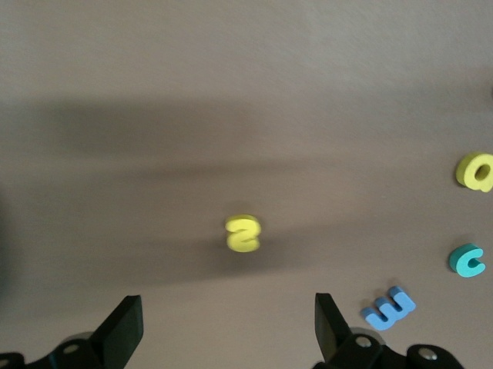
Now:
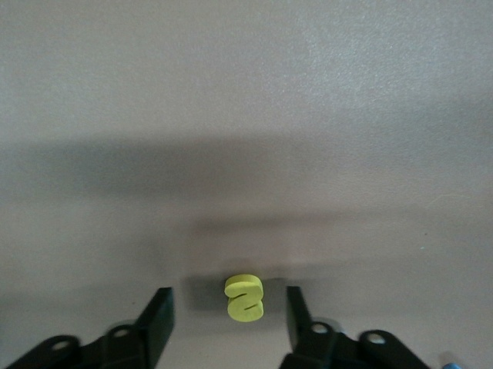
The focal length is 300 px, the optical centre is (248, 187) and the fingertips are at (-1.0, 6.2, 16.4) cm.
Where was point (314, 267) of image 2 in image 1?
[301, 211]
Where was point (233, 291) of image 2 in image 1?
[232, 226]
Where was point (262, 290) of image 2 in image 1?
[259, 227]
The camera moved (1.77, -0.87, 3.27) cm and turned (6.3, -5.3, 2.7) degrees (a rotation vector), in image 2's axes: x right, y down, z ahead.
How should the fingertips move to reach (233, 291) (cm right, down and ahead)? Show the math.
Same point in image 1: (232, 226)
Lens distortion: small
With the camera's turn undone = (232, 226) rotated by (-6.3, 5.3, -2.7) degrees = (262, 260)
Disparity in y = 260 - 291 = -31 px
Pixels from centre = 260 - 187 = 73 px
Depth = (focal length × move down - pixels from centre × move ahead) / disparity = (300 × (-0.87) - 73 × 3.27) / (-31) = (-261 - 238.71) / (-31) = -499.71 / (-31) = 16.1 cm
Right of the camera = (x - centre x) × depth / focal length = (233 - 248) × 16.1 / 300 = -0.8 cm
Down from the camera = (y - centre y) × depth / focal length = (291 - 187) × 16.1 / 300 = 5.6 cm
Offset = (right, down, depth) - fingertips = (-0.8, 5.6, 16.1) - (-1.0, 6.2, 16.4) = (0.2, -0.6, -0.3) cm
Between the fingers? yes
